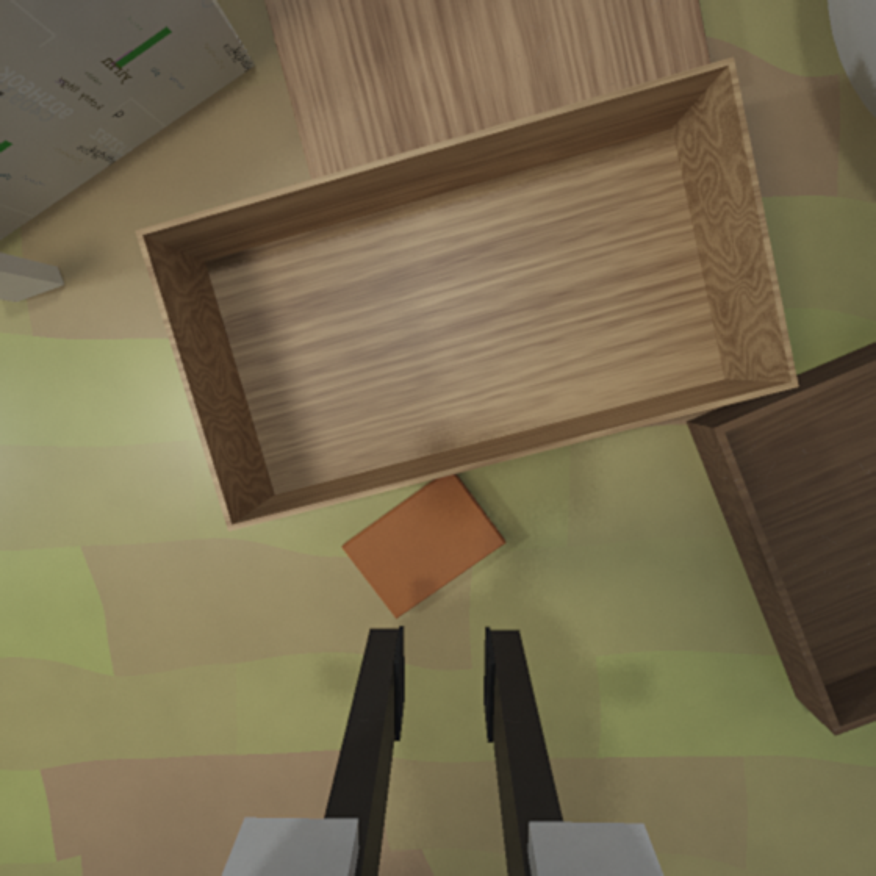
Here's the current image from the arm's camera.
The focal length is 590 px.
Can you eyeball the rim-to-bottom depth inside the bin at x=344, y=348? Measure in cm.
4.9
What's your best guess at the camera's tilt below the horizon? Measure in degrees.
83
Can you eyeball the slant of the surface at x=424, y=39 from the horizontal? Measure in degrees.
0
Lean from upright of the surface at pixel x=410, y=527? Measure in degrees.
90
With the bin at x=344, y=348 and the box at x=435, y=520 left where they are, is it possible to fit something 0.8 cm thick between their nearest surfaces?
no
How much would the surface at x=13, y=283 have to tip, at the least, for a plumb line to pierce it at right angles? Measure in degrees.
90
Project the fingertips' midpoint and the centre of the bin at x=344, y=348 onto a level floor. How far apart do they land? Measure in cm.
10.0
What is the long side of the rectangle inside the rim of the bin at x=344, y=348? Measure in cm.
19.3
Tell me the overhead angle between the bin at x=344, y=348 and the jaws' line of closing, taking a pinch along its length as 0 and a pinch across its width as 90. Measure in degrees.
15
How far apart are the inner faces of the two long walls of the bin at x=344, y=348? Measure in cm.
10.1
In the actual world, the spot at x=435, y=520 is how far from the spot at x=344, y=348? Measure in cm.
8.1
